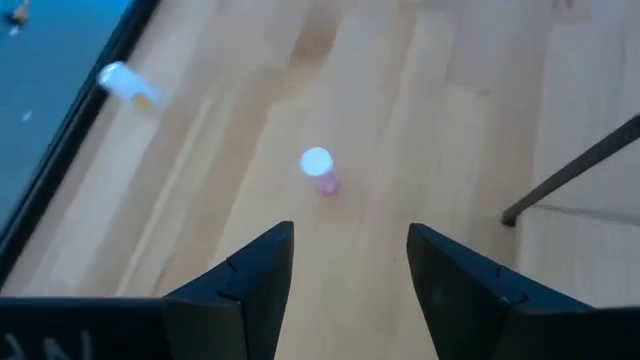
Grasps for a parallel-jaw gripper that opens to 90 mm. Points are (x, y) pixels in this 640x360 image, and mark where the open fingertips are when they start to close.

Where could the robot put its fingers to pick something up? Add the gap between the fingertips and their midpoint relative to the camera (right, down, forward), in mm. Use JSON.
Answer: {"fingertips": [[115, 104], [146, 72]], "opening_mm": 55, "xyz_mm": [-236, -116, 394]}

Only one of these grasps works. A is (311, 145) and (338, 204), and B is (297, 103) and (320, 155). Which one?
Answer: A

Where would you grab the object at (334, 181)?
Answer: [[300, 185], [344, 162]]

